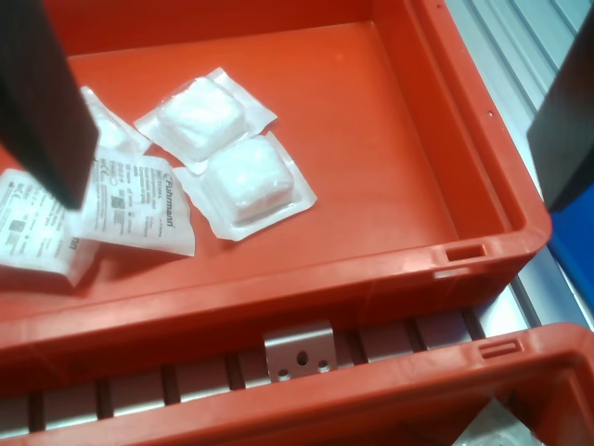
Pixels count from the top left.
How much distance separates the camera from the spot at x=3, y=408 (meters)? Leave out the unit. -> 0.335
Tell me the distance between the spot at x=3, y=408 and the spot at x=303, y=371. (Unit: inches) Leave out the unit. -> 7.0
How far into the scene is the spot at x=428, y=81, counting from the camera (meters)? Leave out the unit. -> 0.420
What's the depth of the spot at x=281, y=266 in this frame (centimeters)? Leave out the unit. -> 39.1
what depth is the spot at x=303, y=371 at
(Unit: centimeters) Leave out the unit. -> 32.9
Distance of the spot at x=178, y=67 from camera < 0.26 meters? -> No
